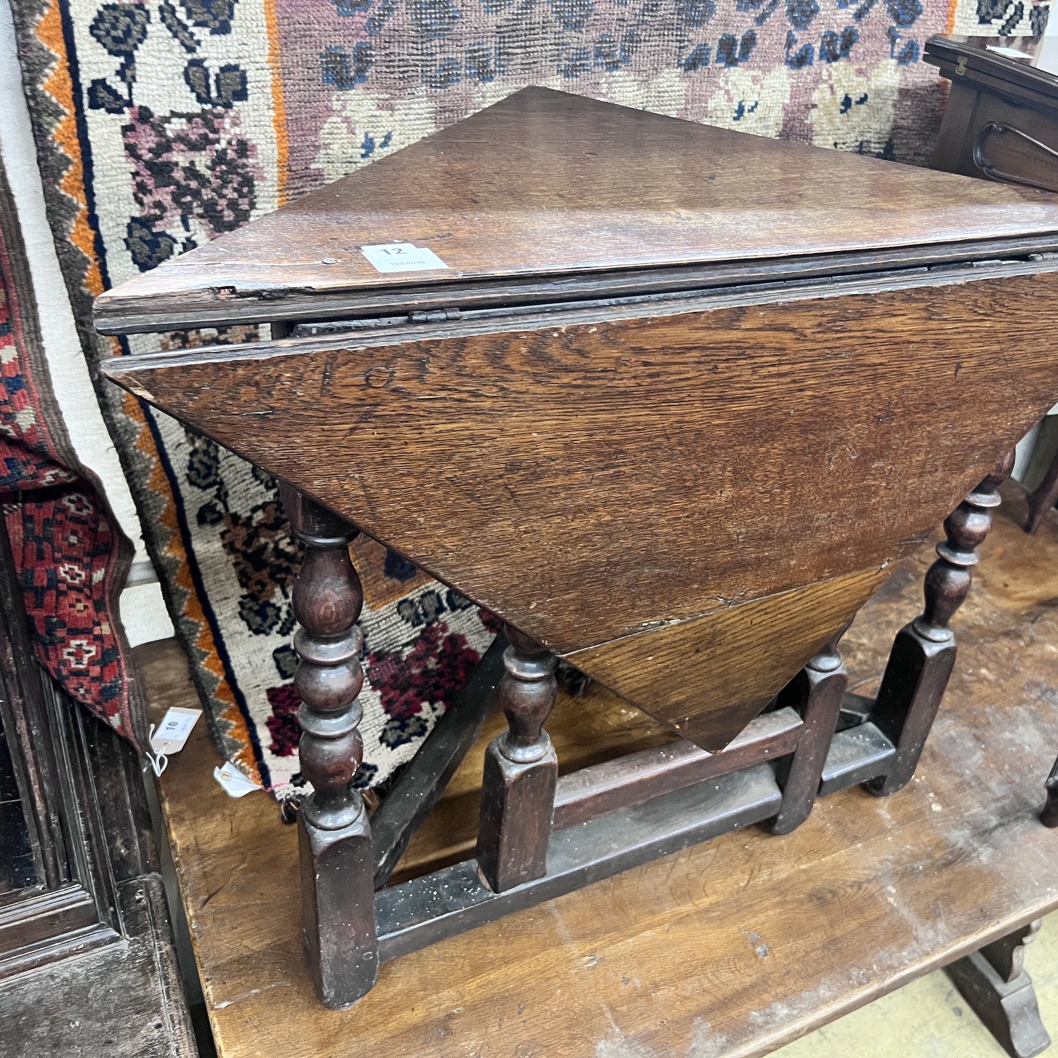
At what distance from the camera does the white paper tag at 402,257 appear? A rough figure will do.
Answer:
Close to 95 cm.
